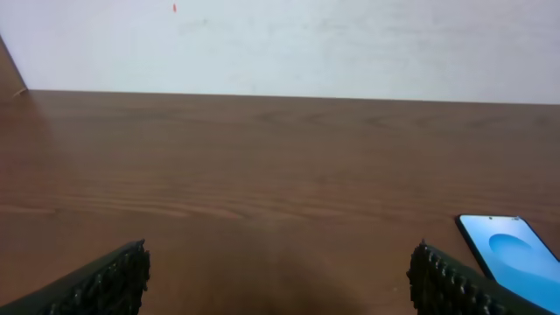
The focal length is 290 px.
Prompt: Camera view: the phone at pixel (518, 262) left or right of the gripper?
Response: right

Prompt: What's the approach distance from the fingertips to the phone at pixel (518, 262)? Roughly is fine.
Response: 0.13 m

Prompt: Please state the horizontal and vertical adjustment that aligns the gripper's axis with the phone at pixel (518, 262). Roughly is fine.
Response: 0.23 m right, 0.14 m down

